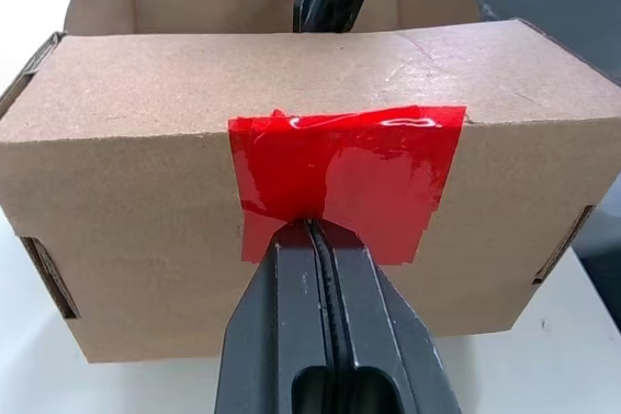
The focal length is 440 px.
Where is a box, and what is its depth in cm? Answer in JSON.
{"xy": [101, 150], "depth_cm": 8.4}
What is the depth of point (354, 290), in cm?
6.7
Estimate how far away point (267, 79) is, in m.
0.10
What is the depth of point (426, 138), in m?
0.09
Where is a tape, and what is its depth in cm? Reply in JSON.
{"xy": [364, 171], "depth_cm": 9.3}
